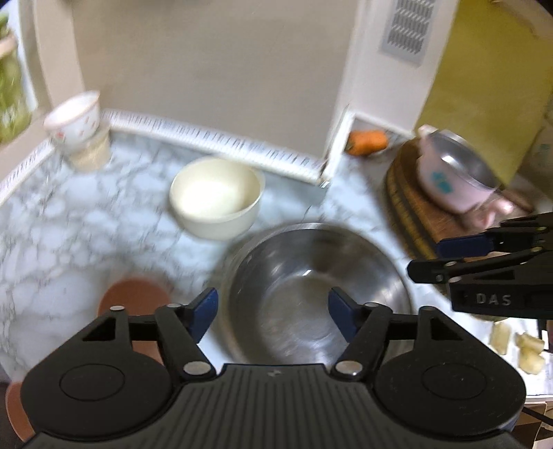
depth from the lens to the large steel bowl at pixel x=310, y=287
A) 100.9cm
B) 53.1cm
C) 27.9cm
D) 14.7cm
C)
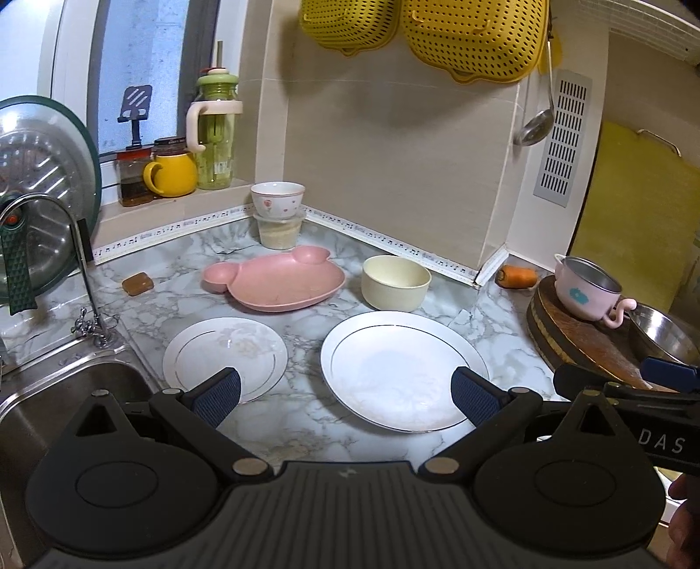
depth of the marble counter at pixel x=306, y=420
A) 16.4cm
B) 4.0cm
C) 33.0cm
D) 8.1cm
C)
